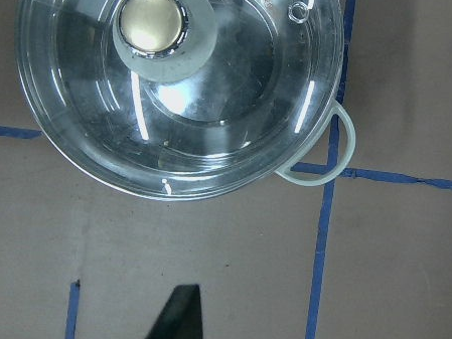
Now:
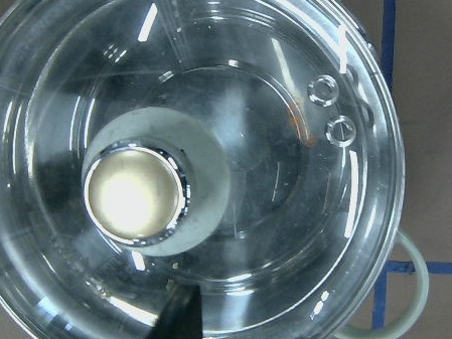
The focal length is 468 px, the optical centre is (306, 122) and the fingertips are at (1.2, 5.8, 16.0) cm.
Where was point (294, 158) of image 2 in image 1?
[267, 61]
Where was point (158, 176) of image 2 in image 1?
[169, 12]
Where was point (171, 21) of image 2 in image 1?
out of view
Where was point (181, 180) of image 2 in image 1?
[184, 19]
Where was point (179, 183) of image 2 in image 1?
[182, 20]
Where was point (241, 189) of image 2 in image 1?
[225, 83]
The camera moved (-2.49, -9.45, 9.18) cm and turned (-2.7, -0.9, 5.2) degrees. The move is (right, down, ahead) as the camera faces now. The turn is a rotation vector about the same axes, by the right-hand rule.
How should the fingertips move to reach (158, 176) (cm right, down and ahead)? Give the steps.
Match in image 1: (169, 12)
Lens distortion: small
Without the rotation = (169, 12) rotated by (2.7, 0.9, -5.2) degrees = (165, 2)
Parallax in y = 2 - 176 = -174 px
Pixels from centre = 2 - 122 = -120 px
Depth = (focal length * move down - pixels from centre * move ahead) / parallax = (468 * (-9.45) - (-120) * 9.18) / (-174) = (-4422.6 - (-1101.6)) / (-174) = -3321 / (-174) = 19.1 cm
Right of the camera = (x - centre x) * depth / focal length = (158 - 306) * 19.1 / 468 = -6.0 cm
Down from the camera = (y - centre y) * depth / focal length = (176 - 122) * 19.1 / 468 = 2.2 cm
From the fingertips = (right, down, depth) - fingertips = (-6.0, 2.2, 19.1) - (1.2, 5.8, 16.0) = (-7.2, -3.6, 3.1) cm
Would closing now pinch that exact spot? no
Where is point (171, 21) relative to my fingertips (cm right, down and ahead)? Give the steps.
Match in image 1: out of view, so can't triangulate
Depth ≈ 29.5 cm
Right of the camera = (x - centre x) * depth / focal length = (171 - 306) * 29.5 / 468 = -8.5 cm
Down from the camera = (y - centre y) * depth / focal length = (21 - 122) * 29.5 / 468 = -6.4 cm
From the fingertips = (right, down, depth) - fingertips = (-8.5, -6.4, 29.5) - (1.2, 5.8, 16.0) = (-9.7, -12.2, 13.5) cm
Would closing now pinch that exact spot? no
